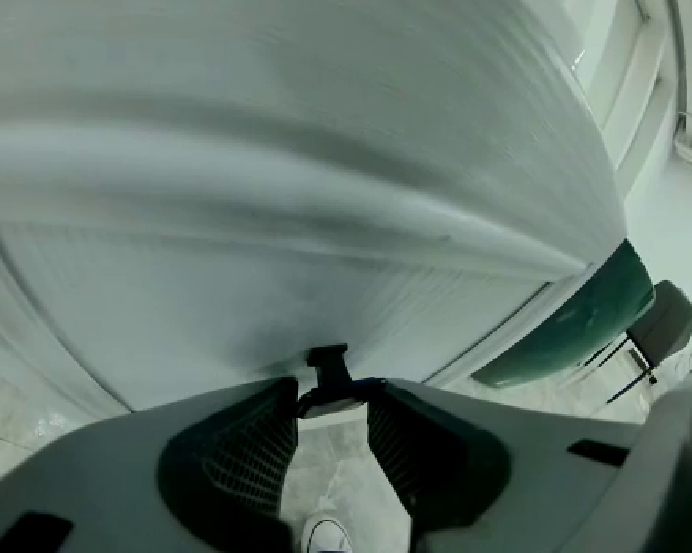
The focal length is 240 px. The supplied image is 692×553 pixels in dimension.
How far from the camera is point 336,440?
1.766 ft

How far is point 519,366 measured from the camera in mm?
774

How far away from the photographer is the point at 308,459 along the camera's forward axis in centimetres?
48.4

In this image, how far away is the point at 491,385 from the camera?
0.89 meters

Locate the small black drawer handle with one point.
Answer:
(325,372)

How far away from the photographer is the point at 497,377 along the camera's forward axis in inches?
33.58
